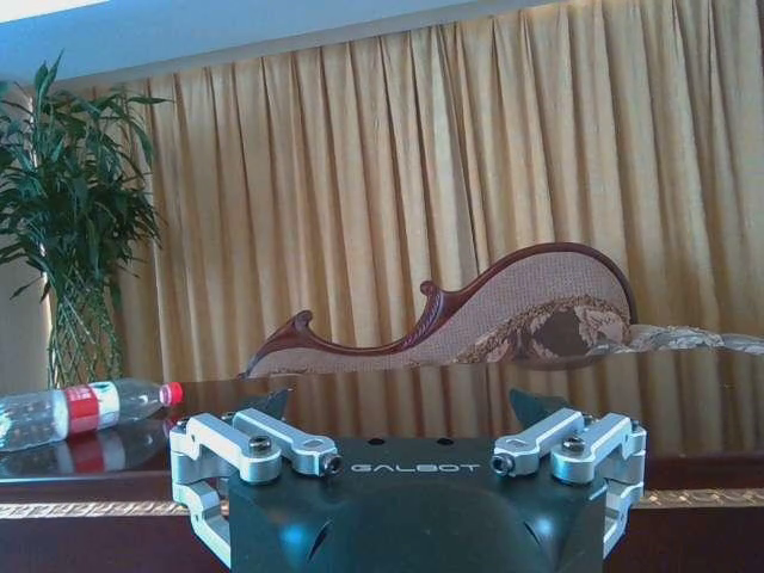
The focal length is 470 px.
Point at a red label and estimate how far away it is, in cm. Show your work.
Position in the image: (80, 399)
Opposite edges: (80, 386), (85, 431)
Span in the image = √((85 - 80)² + (431 - 386)²) = 45 px
Physical span ≈ 5.5 cm
Distance = focal length × physical span / span in the image = 470 × 5.5 / 45 = 57.4 cm
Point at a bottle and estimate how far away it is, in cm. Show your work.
Position in the image: (38, 418)
Opposite edges: (85, 386), (92, 429)
Span in the image = √((92 - 85)² + (429 - 386)²) = 44 px
Physical span ≈ 5.3 cm
Distance = focal length × physical span / span in the image = 470 × 5.3 / 44 = 56.6 cm
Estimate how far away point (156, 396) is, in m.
0.639
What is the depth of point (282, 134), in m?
2.680
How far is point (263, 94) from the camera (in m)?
2.693
